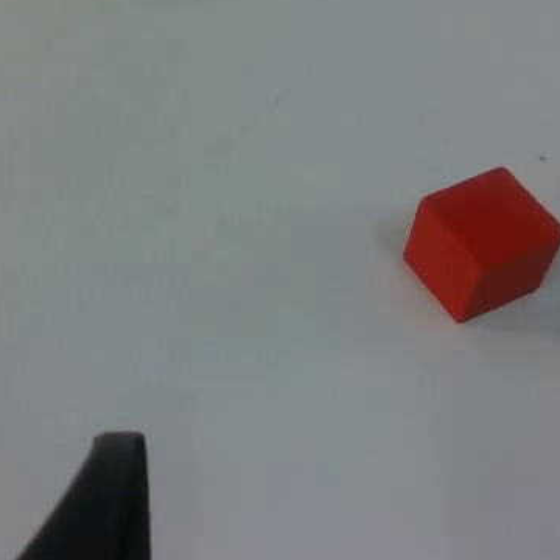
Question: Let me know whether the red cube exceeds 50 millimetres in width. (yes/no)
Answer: yes

